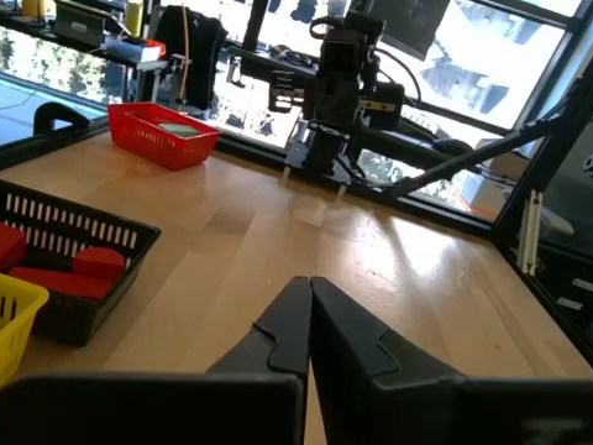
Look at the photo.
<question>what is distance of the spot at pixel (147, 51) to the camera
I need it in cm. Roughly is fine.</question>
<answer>200</answer>
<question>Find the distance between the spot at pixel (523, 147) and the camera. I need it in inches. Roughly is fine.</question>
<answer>31</answer>
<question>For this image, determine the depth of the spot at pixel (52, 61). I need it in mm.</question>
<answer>3299</answer>
